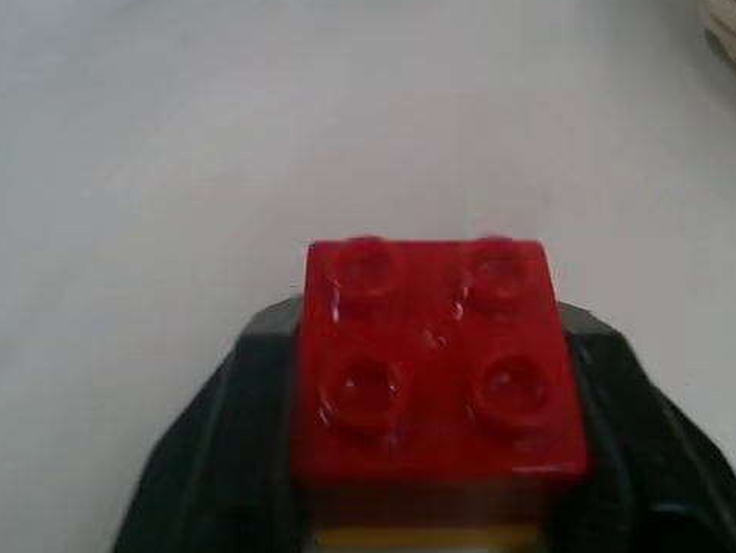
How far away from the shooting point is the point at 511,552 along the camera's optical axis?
8.3cm

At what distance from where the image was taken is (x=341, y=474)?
62 mm

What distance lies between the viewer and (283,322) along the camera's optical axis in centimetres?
7.9

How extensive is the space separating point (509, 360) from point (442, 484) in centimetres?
1.5

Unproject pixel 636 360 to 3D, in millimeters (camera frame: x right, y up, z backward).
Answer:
(31, -10, -70)

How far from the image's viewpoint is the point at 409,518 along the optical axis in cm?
7.0

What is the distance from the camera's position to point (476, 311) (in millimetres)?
71

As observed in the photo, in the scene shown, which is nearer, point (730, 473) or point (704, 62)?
point (730, 473)

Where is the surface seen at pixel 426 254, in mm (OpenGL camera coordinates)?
(7, 3, -77)

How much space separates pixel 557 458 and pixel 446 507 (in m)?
0.014

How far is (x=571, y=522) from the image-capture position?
0.064 meters

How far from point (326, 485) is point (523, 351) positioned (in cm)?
2.5

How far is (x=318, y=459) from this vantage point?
0.063 m

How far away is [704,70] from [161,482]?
0.150m

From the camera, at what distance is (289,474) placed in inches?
2.43

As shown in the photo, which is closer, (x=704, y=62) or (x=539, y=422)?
(x=539, y=422)

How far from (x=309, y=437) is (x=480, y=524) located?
2.4 centimetres

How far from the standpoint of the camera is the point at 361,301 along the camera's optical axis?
0.236 feet

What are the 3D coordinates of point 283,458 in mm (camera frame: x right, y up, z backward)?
(-8, -18, -60)
